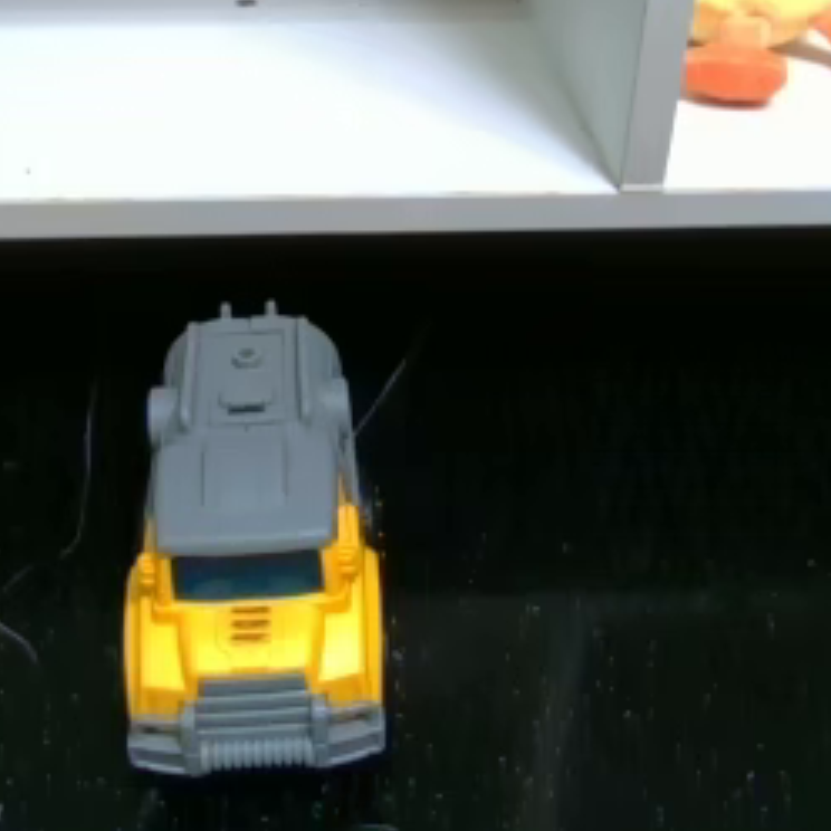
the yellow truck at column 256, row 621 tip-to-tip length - 10.6 cm.
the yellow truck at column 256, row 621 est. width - 4.8 cm.
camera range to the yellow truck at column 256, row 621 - 23.0 cm.
